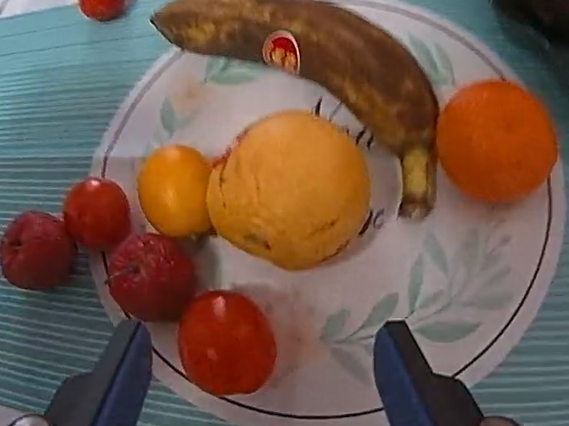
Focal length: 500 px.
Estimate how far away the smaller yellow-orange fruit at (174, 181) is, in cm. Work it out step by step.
True span ≈ 3.5 cm
Edges: (174, 145), (174, 237)
Span in the image = 237 − 145 = 92 px
Distance from the camera = focal length × true span ÷ span in the image = 500 × 3.5 ÷ 92 = 19.0 cm
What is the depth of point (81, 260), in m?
0.206
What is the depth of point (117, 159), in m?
0.225
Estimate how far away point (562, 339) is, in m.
0.158
